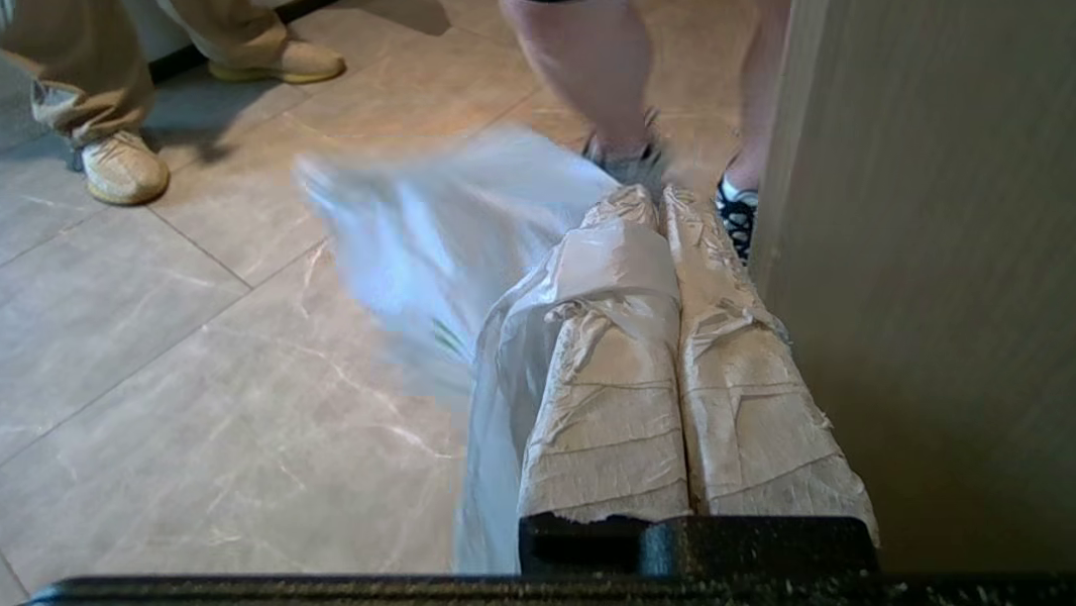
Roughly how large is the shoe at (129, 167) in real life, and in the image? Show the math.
True size ≈ 13.5 cm
Opposite edges: (87, 186), (157, 156)
Size in the image = √((157 - 87)² + (186 - 156)²) = 76 px
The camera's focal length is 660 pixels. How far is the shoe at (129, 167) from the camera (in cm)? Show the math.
Distance from the camera = focal length × true size / size in the image = 660 × 13.5 / 76 = 117.2 cm
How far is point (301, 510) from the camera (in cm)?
78.4
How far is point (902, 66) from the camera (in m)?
0.173
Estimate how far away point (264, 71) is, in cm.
148.6
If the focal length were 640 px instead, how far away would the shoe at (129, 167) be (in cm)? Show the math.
Distance from the camera = focal length × true size / size in the image = 640 × 13.5 / 76 = 113.7 cm
